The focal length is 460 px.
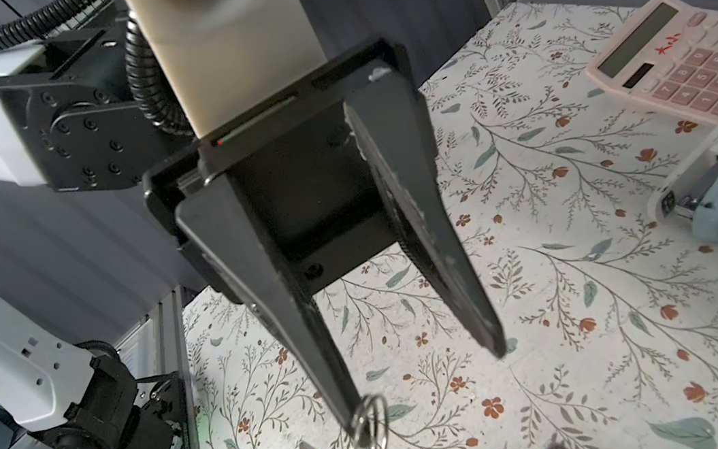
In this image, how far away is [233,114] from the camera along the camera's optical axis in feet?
0.497

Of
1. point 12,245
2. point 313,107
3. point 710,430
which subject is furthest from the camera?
point 12,245

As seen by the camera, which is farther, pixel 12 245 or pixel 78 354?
pixel 12 245

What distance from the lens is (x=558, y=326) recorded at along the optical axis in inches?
14.38

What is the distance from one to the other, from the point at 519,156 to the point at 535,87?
0.373 feet

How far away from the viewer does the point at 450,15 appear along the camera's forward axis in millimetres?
791

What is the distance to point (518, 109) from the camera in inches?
22.28

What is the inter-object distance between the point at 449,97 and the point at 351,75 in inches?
21.35

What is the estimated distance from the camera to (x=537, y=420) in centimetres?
33.0

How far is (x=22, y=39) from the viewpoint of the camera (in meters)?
0.249

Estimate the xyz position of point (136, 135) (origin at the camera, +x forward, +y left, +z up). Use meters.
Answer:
(0.215, 0.105, 0.040)

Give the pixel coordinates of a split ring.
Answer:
(370, 427)

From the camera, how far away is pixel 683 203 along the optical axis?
0.348m

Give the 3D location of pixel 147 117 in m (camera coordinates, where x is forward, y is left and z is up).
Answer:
(0.206, 0.096, 0.045)

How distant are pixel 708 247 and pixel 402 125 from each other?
0.319 m

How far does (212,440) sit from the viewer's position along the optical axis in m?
0.501

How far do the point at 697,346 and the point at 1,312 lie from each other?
53.3 centimetres

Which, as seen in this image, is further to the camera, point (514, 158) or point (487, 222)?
point (514, 158)
